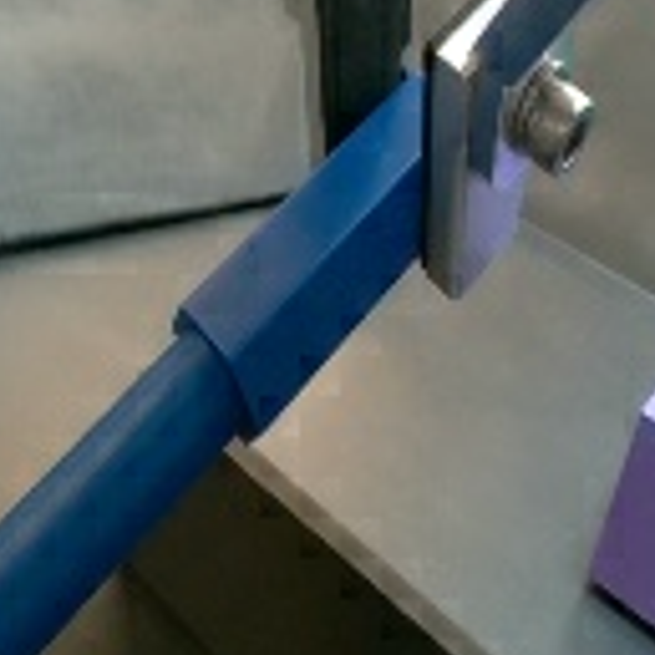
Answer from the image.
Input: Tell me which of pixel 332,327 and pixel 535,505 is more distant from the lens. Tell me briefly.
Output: pixel 535,505
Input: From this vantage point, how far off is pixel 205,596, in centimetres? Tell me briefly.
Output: Around 19.5 centimetres.
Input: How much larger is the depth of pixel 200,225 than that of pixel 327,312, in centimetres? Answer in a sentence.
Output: Pixel 200,225 sits 29.5 centimetres further back.
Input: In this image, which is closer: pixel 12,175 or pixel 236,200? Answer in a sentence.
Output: I'd say pixel 12,175.
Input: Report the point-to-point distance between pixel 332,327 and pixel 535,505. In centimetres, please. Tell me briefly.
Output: Somewhere around 20.2 centimetres.
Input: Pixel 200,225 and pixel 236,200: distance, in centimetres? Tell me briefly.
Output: Close to 3.1 centimetres.
